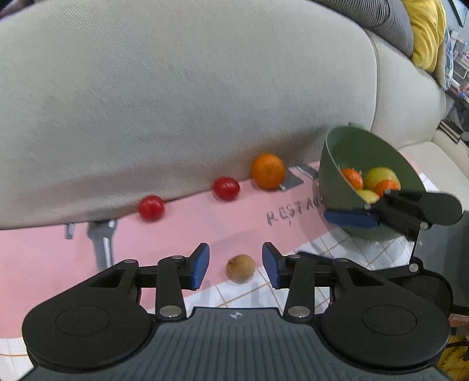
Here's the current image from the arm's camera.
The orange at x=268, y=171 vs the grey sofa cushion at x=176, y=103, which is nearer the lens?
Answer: That would be the grey sofa cushion.
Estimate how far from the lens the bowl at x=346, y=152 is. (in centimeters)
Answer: Around 32.9 centimeters.
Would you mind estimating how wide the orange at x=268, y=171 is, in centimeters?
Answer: It measures about 4.7 centimeters.
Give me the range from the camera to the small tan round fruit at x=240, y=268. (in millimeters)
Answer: It's roughly 194 millimeters from the lens.
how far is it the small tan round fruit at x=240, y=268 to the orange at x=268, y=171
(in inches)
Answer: Approximately 5.3 inches.
